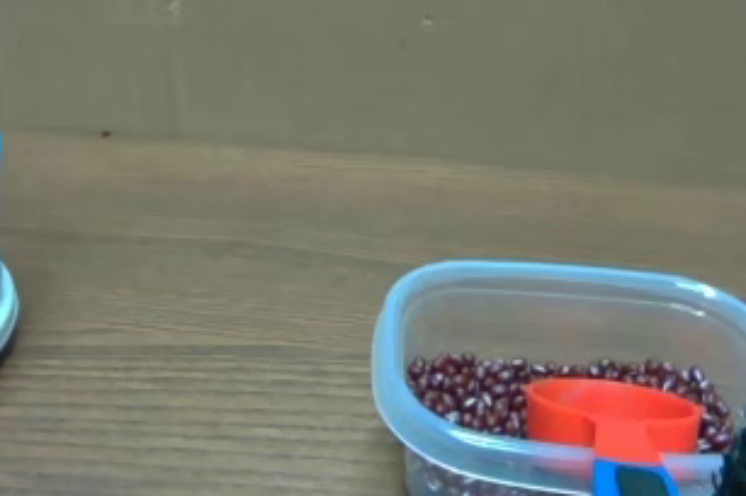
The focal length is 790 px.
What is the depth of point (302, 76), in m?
0.616
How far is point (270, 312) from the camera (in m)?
0.436
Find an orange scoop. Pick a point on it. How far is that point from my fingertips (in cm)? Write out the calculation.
Where the fingertips would meet: pixel (339, 466), depth ~ 9.5 cm
Orange scoop: pixel (615, 426), depth ~ 26.3 cm
Forward = object depth - fingertip depth = 26.3 - 9.5 = 16.8 cm
Right of the fingertips ~ 9.2 cm
Down from the fingertips ~ 4.9 cm
Distance = sqrt(forward**2 + right**2 + down**2) = sqrt(16.8**2 + 9.2**2 + 4.9**2) = 19.8 cm
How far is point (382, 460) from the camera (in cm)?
34.3
